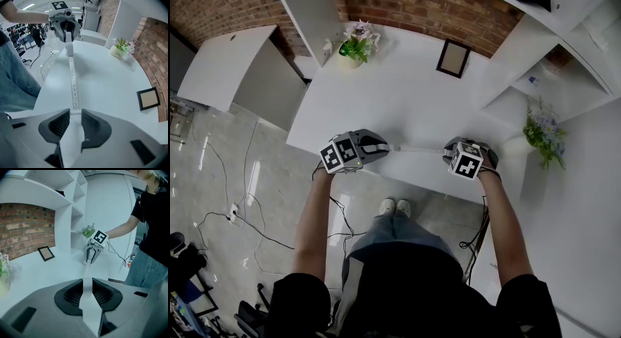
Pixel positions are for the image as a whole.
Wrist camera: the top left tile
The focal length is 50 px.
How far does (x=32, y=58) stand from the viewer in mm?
1253

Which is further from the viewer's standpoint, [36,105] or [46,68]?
[46,68]

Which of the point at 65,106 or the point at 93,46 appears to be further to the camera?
the point at 93,46

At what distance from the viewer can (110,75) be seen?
260 millimetres

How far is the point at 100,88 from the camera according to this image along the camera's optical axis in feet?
0.682

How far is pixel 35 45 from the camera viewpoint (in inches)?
68.63

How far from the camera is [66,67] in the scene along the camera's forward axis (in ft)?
0.731

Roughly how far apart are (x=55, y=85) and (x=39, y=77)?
1.297 meters

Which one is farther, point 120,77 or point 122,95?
point 120,77

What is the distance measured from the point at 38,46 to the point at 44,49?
78.5 centimetres

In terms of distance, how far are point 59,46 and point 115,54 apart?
8.041 feet

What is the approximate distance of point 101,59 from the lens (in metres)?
0.322

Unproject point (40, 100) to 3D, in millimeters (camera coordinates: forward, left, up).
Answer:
(132, 144, -56)

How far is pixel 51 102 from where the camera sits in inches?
5.48

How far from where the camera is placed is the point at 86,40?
81.5 cm

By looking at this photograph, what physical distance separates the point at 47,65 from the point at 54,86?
1.494 m

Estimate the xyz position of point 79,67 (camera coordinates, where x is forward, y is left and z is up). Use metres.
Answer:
(0.239, 0.022, 0.078)
